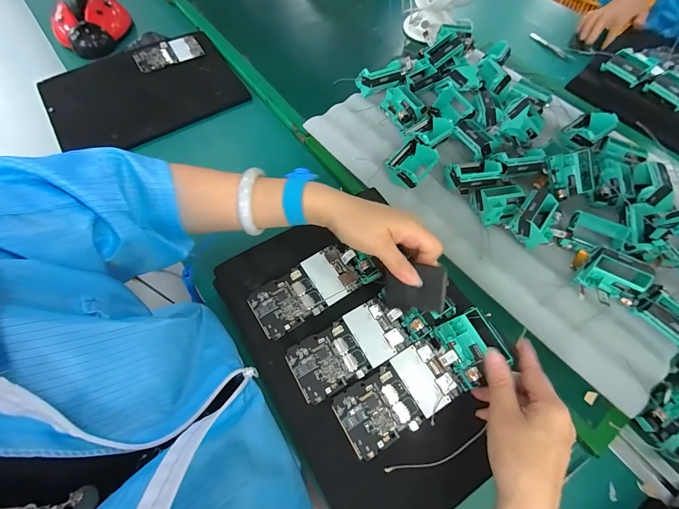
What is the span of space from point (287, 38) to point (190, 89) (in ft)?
0.89

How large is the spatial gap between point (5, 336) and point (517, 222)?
509 mm

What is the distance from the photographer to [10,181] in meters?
0.23

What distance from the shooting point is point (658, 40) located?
0.62m

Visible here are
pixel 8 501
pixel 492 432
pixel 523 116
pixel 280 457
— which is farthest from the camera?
pixel 523 116

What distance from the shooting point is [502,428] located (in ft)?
0.85

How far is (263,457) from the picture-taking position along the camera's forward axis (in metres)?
0.30

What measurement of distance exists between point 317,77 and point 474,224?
0.51 metres

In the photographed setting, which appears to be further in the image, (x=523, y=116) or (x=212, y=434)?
(x=523, y=116)

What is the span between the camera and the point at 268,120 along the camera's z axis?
0.60 m

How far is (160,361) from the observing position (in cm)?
25.5

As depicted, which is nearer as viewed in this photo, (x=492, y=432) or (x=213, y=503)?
(x=213, y=503)

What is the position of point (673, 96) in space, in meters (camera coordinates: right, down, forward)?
(0.563, -0.267, 0.536)

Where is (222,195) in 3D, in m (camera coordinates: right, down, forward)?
(-0.117, -0.059, 0.318)

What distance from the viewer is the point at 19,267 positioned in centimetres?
20.0

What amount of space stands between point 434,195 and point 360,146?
5.94 inches

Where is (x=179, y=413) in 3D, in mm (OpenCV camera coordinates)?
(-125, 125, 249)

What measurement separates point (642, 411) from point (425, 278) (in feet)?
1.03

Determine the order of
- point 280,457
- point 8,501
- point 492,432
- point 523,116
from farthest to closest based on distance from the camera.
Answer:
point 523,116
point 280,457
point 492,432
point 8,501

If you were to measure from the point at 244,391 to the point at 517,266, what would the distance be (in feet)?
1.25

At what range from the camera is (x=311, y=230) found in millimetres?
412

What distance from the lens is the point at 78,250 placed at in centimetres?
24.1

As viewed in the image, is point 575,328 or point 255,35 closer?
point 575,328
